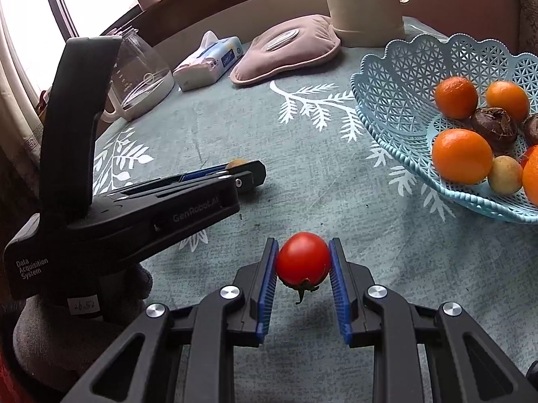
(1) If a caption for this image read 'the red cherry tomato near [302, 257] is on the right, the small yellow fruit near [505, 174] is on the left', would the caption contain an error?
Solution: Yes.
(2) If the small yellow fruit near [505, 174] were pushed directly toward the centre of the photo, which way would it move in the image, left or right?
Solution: Left.
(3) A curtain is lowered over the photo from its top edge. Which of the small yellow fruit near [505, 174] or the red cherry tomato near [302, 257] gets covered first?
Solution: The small yellow fruit.
